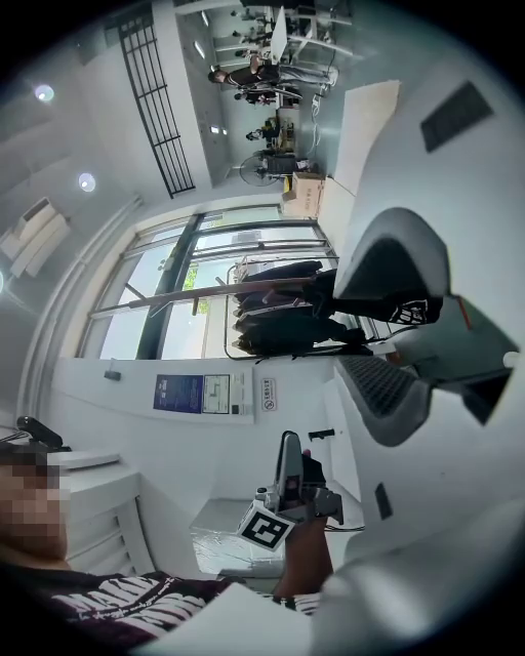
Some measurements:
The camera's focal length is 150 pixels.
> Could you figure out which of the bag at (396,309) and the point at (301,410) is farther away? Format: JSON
{"answer": "point at (301,410)"}
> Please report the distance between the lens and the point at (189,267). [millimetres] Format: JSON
{"answer_mm": 2286}
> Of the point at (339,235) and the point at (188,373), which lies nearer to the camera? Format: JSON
{"answer": "point at (188,373)"}
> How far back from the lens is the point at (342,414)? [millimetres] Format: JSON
{"answer_mm": 797}
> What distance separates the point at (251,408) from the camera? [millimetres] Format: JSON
{"answer_mm": 1045}
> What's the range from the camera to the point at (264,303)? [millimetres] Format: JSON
{"answer_mm": 1122}
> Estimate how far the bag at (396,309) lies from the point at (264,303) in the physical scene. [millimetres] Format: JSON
{"answer_mm": 846}
